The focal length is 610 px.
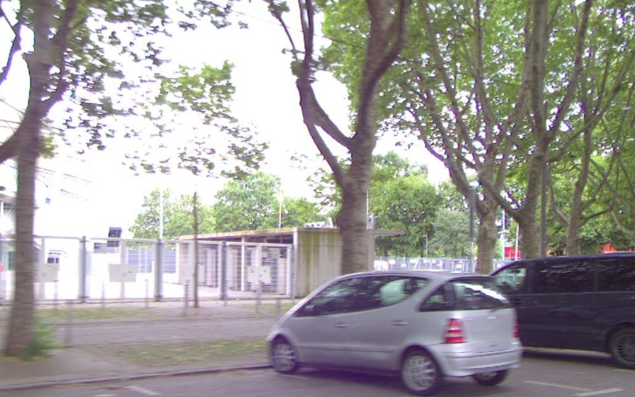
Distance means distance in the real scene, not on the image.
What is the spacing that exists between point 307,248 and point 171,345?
1876 cm

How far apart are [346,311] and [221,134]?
14612 millimetres

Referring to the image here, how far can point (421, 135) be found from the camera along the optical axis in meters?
32.0

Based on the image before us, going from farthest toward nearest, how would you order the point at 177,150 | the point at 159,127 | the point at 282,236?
the point at 282,236
the point at 159,127
the point at 177,150

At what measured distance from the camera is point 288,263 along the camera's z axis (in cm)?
2889

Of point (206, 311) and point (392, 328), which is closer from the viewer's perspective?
point (392, 328)

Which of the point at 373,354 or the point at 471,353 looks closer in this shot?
the point at 471,353

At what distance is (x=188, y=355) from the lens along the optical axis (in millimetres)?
10364

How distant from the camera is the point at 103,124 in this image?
1769 centimetres

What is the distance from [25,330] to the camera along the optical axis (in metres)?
9.17

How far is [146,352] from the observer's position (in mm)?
10408

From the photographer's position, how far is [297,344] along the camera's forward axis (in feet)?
30.5

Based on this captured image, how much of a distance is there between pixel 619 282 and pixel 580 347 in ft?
9.19

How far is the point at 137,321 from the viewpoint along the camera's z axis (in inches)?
579

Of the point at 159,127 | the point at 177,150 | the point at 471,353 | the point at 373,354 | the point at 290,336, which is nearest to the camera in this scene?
the point at 471,353

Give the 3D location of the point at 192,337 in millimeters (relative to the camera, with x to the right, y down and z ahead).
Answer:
(-2606, 2782, 12333)

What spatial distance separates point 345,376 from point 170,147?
13588 mm

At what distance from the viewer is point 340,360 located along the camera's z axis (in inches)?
344

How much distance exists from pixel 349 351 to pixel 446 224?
69.1 meters

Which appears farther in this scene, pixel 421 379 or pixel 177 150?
pixel 177 150

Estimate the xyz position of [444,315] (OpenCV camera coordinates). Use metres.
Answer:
(1.53, 1.39, 7.68)

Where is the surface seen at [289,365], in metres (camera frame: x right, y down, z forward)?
(-0.44, 2.52, 9.48)

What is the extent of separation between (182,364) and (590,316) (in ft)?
23.4
